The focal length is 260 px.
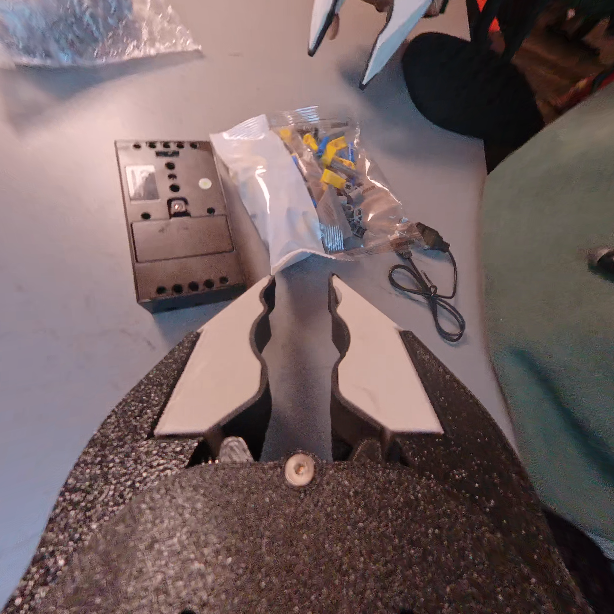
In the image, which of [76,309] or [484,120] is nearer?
[76,309]

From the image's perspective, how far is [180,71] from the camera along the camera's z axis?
0.209 meters

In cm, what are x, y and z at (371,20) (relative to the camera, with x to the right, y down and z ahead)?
(7.3, -32.8, 29.5)

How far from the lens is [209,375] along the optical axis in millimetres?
78

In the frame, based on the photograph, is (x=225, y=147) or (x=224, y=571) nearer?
(x=224, y=571)

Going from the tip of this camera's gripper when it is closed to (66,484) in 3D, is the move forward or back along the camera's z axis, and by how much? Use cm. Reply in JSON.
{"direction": "back", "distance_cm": 9.7}

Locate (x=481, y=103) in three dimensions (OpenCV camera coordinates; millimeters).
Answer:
(182, -212, 268)

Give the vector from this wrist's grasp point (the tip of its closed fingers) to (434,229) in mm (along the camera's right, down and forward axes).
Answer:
(106, -50, 61)

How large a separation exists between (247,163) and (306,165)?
0.133ft

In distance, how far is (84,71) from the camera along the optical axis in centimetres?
18.8

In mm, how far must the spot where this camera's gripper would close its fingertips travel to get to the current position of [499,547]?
127

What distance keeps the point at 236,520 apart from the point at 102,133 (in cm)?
24.3

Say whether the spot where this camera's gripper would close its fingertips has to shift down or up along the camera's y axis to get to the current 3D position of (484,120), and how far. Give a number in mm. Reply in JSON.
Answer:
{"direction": "up", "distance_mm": 180}

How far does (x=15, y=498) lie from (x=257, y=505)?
0.496 feet

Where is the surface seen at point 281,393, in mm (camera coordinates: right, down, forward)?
(-16, 54, 161)

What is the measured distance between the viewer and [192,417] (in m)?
0.066

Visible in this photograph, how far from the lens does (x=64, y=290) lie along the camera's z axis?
0.479 feet

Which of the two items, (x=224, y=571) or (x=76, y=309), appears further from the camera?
(x=76, y=309)

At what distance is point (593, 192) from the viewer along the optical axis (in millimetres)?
167

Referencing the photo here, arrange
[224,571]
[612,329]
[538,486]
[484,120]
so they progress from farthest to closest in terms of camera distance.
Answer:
1. [484,120]
2. [538,486]
3. [612,329]
4. [224,571]

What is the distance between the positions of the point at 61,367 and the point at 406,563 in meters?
0.174

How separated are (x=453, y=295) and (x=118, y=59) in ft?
1.020

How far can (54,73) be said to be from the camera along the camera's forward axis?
182 millimetres

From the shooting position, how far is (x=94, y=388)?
13.7 cm

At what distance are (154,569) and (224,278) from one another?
0.413 ft

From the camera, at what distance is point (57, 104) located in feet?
0.577

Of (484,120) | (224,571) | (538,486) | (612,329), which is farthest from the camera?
(484,120)
